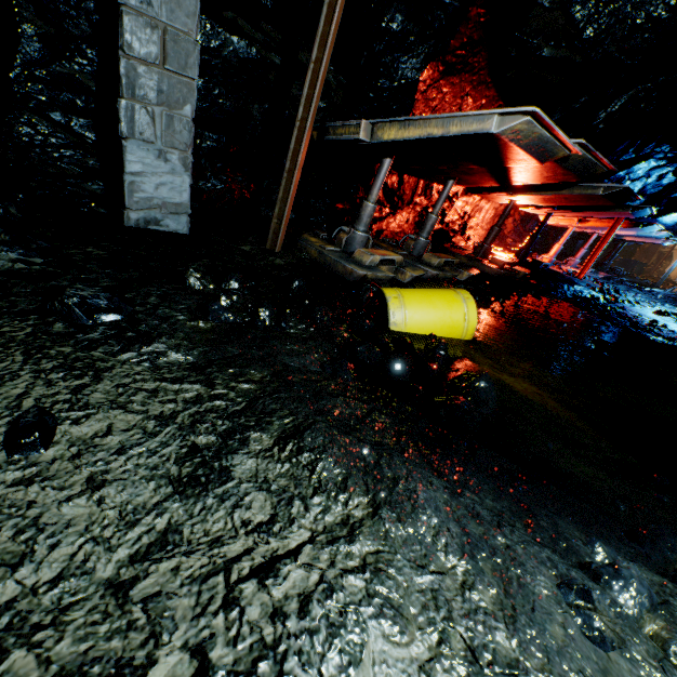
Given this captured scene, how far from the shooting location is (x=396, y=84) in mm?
5777

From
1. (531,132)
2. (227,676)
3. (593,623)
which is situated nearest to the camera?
(227,676)

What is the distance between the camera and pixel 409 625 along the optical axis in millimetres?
1106

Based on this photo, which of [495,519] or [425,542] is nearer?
[425,542]

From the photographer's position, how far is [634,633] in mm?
1330

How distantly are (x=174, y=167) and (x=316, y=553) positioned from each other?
15.7 ft

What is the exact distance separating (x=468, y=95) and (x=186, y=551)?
839cm

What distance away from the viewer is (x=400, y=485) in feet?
5.42

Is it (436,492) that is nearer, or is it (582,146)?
(436,492)

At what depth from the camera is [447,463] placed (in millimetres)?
2090

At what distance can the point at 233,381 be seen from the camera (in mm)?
2230

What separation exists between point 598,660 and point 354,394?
69.8 inches

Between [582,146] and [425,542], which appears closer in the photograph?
[425,542]

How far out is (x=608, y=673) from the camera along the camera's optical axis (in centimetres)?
117

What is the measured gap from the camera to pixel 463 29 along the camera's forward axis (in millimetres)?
5388

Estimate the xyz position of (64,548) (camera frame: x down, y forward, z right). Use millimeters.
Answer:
(676, 1105, -881)

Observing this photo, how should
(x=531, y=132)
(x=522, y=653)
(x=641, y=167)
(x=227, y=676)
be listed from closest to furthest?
1. (x=227, y=676)
2. (x=522, y=653)
3. (x=531, y=132)
4. (x=641, y=167)

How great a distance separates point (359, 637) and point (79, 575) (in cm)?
87

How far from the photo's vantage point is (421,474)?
175 centimetres

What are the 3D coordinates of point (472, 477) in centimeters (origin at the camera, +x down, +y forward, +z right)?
(81, 203, 78)

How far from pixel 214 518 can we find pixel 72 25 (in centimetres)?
558

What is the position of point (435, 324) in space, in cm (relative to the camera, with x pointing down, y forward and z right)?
(-17, 428, 119)

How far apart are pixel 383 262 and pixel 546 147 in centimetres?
250
